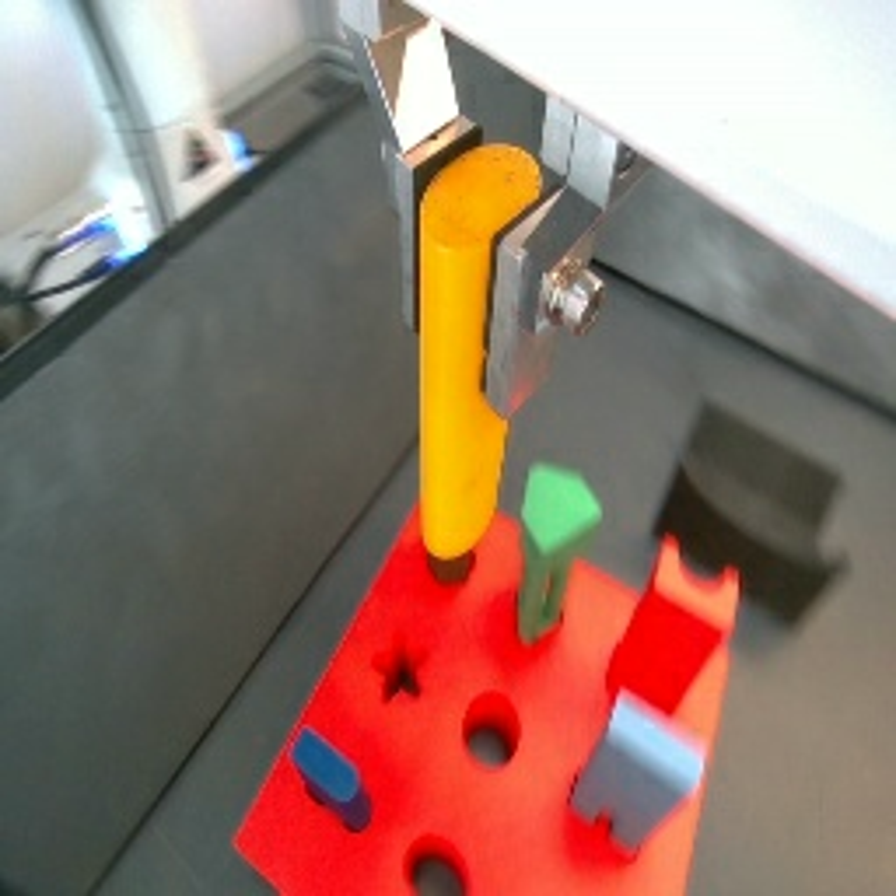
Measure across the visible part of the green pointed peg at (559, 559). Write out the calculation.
Physical size ≈ 9.2 cm
Opposite edges: (557, 618), (563, 468)
Size in the image = √((563 − 557)² + (618 − 468)²) = 150 px
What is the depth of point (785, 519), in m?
0.461
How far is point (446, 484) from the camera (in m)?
0.171
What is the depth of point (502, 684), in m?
0.355
